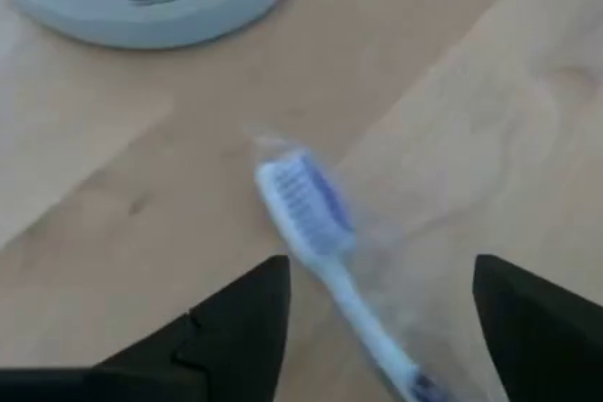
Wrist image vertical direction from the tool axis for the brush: up
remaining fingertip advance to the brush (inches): 0.6
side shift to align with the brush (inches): left by 0.8
